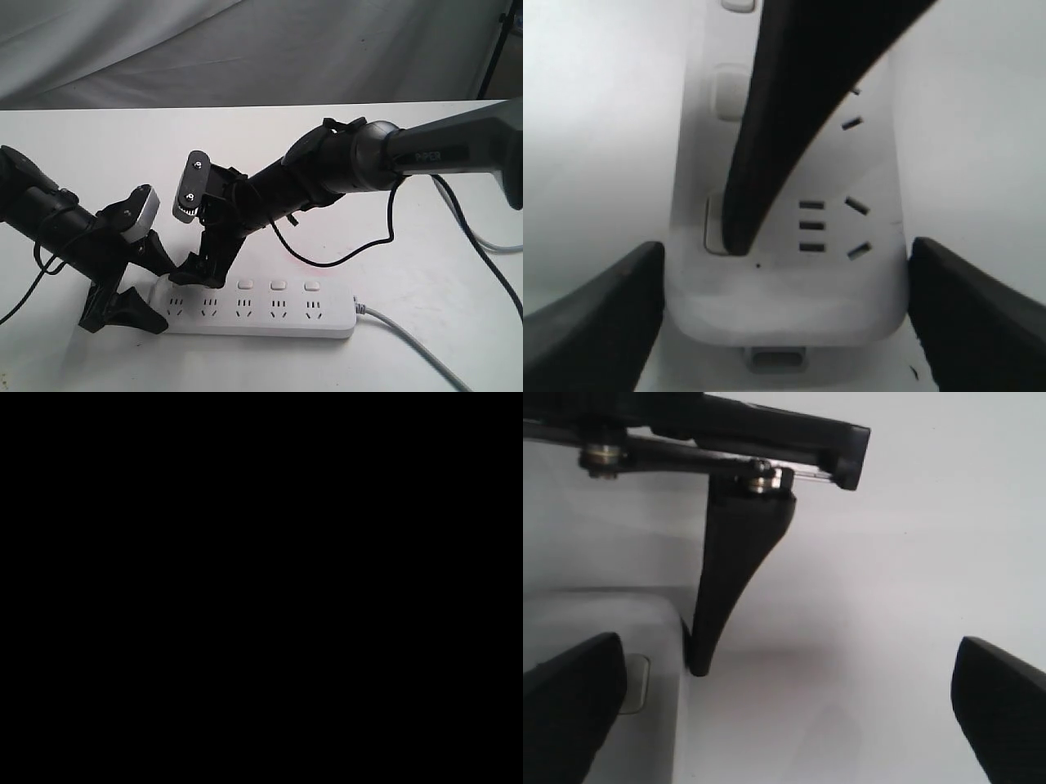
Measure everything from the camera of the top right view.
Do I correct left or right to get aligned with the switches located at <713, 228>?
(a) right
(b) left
(b) left
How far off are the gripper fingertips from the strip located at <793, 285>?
0.8 cm
